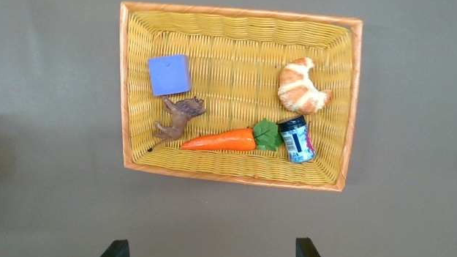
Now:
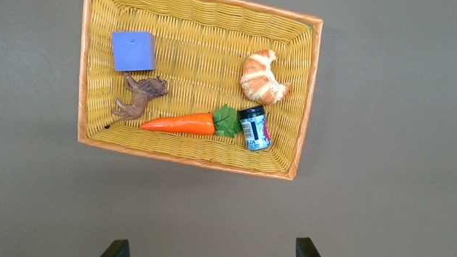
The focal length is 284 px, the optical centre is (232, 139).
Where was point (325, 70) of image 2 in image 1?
[368, 71]
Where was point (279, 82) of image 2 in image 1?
[319, 89]
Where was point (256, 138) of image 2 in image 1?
[299, 150]
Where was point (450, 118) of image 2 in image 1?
out of view
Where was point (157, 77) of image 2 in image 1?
[194, 96]
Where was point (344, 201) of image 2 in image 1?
[399, 209]
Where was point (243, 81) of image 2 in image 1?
[280, 93]
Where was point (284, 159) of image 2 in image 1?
[331, 169]
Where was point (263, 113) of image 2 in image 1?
[304, 123]
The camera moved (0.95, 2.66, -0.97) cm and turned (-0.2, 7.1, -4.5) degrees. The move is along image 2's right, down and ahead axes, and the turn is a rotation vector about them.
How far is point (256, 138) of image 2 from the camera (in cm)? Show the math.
Same point in image 1: (299, 150)
Lens distortion: small
Corrected for the turn = (299, 150) rotated by (0.2, -7.1, 4.5) degrees = (262, 153)
Disparity in y = 153 - 138 = 15 px
Pixels from centre = 153 - 139 = 14 px
Depth = (focal length * move down - pixels from centre * move ahead) / disparity = (284 * 2.66 - 14 * (-0.97)) / 15 = (755.44 - (-13.58)) / 15 = 769.02 / 15 = 51.3 cm
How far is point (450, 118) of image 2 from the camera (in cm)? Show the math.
Same point in image 1: out of view, so can't triangulate
Estimated depth ~ 56.9 cm
